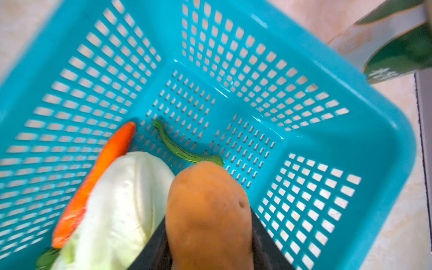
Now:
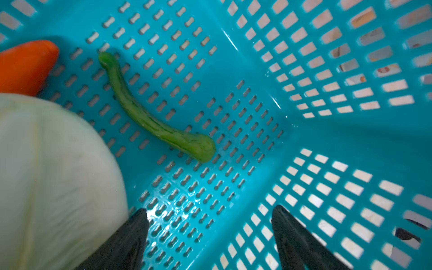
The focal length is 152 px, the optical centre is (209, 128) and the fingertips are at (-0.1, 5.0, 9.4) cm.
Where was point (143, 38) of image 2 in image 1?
[173, 106]
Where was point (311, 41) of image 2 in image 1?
[272, 84]
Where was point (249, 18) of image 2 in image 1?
[233, 76]
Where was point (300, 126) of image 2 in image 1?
[285, 137]
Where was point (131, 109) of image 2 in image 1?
[171, 147]
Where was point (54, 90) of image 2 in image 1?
[134, 144]
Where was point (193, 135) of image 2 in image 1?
[208, 156]
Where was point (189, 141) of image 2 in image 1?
[206, 161]
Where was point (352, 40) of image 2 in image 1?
[293, 81]
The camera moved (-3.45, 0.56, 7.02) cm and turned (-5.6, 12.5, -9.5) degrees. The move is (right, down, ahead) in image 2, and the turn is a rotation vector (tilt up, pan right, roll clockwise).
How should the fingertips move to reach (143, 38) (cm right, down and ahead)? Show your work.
Same point in image 1: (173, 106)
Lens distortion: small
With the camera's turn undone = (173, 106) rotated by (5.6, -12.5, 9.5) degrees = (140, 79)
Disparity in y = 79 − 38 = 41 px
Pixels from centre = 79 − 128 = -49 px
Depth = (focal length × move down − pixels from centre × move ahead) / disparity = (152 × 0.56 − (-49) × 7.02) / 41 = (85.12 − (-343.98)) / 41 = 429.1 / 41 = 10.5 cm
Right of the camera ≈ -4.6 cm
Down from the camera ≈ -5.8 cm
Offset = (right, down, depth) − fingertips = (-4.6, -5.8, 10.5) − (-0.1, 5.0, 9.4) = (-4.5, -10.8, 1.1) cm
Between the fingers? no
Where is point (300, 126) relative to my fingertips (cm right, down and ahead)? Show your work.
Same point in image 1: (285, 137)
Lens distortion: small
With the camera's turn undone = (285, 137) rotated by (5.6, -12.5, 9.5) degrees = (246, 131)
Disparity in x = 246 − 300 = -54 px
Pixels from centre = 246 − 209 = 37 px
Depth = (focal length × move right − pixels from centre × move ahead) / disparity = (152 × (-3.45) − 37 × 7.02) / (-54) = (-524.4 − 259.74) / (-54) = -784.14 / (-54) = 14.5 cm
Right of the camera = (x − centre x) × depth / focal length = (300 − 209) × 14.5 / 152 = 8.7 cm
Down from the camera = (y − centre y) × depth / focal length = (126 − 128) × 14.5 / 152 = -0.2 cm
Offset = (right, down, depth) − fingertips = (8.7, -0.2, 14.5) − (-0.1, 5.0, 9.4) = (8.8, -5.2, 5.1) cm
Between the fingers? no
